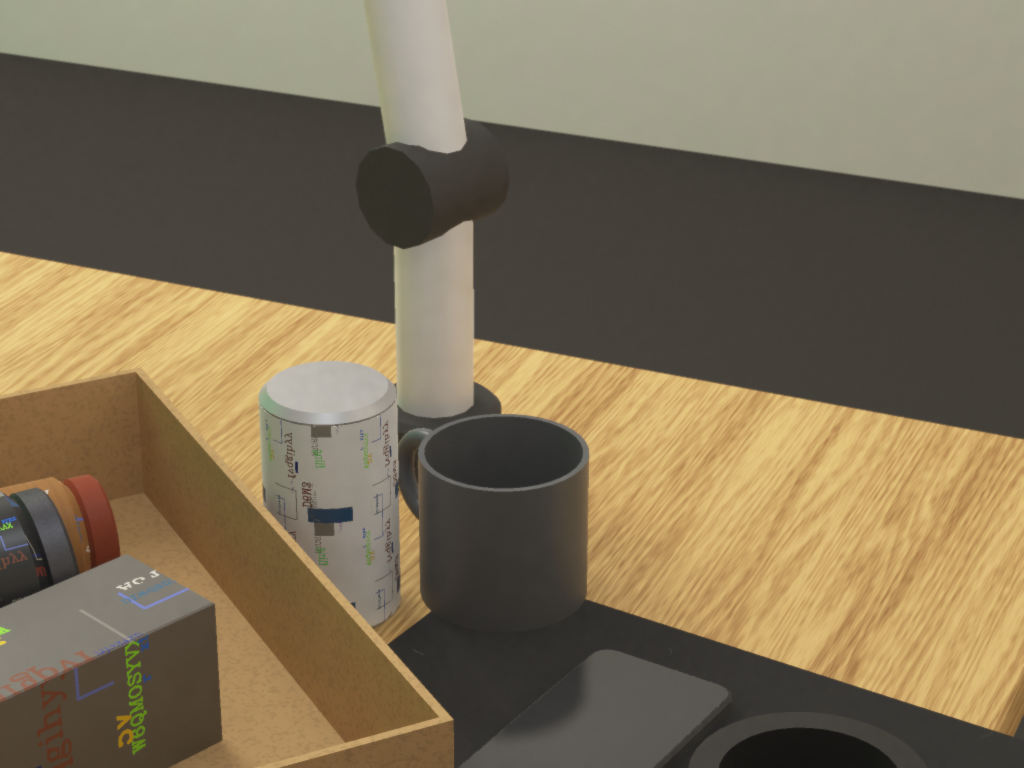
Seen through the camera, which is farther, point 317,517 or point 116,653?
point 317,517

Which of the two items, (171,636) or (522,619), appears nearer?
(171,636)

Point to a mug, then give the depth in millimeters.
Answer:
[499,532], 1221 millimeters

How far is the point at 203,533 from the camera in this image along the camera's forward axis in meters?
1.28

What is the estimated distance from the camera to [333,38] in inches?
151.21

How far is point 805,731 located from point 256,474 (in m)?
0.42

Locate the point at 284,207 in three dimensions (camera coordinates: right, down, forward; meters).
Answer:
(-0.311, -0.241, 3.480)

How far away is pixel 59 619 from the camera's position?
1.11 metres

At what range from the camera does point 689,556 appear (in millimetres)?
1315

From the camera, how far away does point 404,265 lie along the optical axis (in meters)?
1.35

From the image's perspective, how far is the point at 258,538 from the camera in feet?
3.96

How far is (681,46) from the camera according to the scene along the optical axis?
142.70 inches

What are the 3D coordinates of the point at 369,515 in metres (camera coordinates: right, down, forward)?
(-0.068, 0.063, 1.215)

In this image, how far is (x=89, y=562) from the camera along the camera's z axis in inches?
48.90

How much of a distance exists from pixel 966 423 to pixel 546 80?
1082mm

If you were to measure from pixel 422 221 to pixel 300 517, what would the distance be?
0.19m

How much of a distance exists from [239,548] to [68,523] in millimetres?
83
